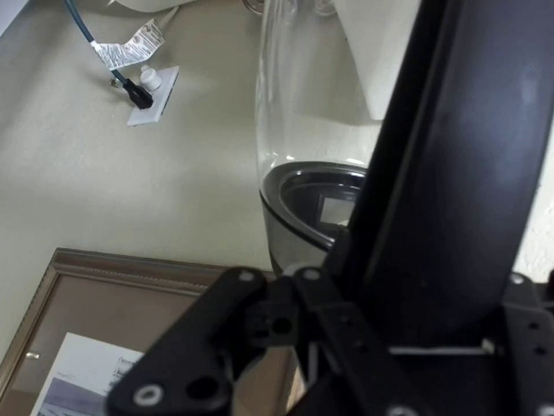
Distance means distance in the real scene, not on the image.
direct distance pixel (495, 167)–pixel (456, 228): 1.7 centimeters.
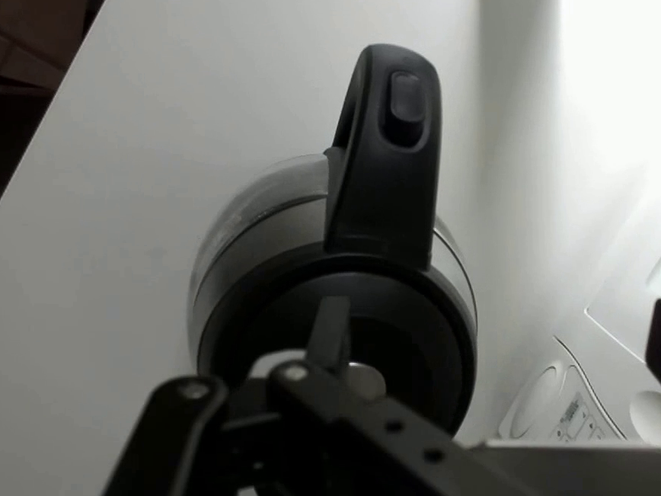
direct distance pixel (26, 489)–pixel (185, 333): 17.6 centimeters.
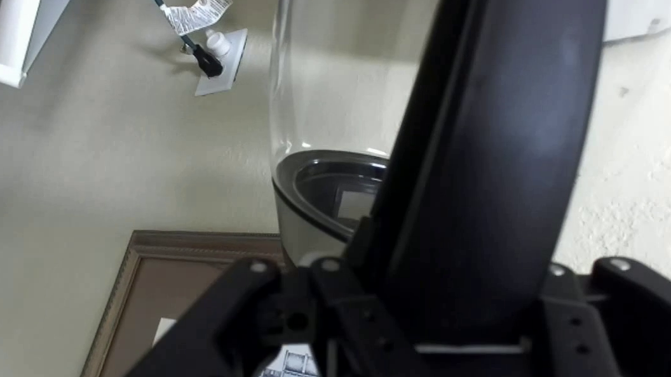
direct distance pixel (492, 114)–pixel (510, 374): 5.2 centimeters.
